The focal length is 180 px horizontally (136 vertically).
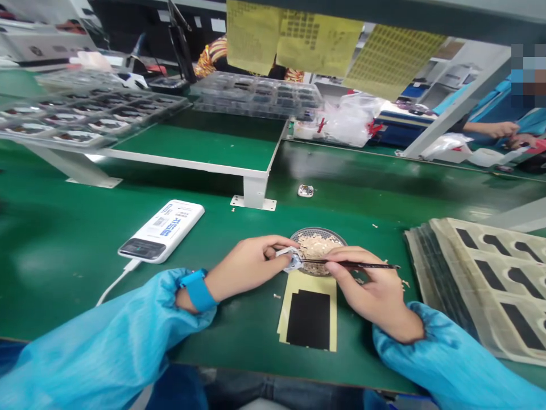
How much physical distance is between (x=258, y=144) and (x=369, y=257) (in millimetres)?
298

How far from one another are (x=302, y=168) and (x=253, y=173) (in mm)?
441

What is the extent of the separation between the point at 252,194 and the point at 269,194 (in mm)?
106

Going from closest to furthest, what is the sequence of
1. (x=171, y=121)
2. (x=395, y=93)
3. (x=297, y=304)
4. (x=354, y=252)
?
1. (x=354, y=252)
2. (x=297, y=304)
3. (x=171, y=121)
4. (x=395, y=93)

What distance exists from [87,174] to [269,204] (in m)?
0.393

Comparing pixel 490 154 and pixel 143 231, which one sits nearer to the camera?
pixel 143 231

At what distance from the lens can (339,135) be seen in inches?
25.35

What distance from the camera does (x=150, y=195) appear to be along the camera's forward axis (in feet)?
1.403

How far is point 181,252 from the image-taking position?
0.318 metres

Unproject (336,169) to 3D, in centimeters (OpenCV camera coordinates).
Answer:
(25.9, -19.3, 70.9)

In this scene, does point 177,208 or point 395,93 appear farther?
point 395,93

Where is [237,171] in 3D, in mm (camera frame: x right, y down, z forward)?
(-56, -72, 284)

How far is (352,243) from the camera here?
0.370m

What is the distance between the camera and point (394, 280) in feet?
0.655

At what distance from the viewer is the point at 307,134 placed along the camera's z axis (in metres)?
0.631

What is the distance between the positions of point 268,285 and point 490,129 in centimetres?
129.1

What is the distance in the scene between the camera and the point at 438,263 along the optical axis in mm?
282

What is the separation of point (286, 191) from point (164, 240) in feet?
0.945

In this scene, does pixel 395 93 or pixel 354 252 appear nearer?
pixel 354 252

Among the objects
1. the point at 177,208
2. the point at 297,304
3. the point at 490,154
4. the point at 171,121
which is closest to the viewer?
the point at 297,304

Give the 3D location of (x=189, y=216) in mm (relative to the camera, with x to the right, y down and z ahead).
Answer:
(-155, 28, 337)

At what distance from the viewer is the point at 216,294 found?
8.04 inches

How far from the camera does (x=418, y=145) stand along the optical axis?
1.935ft
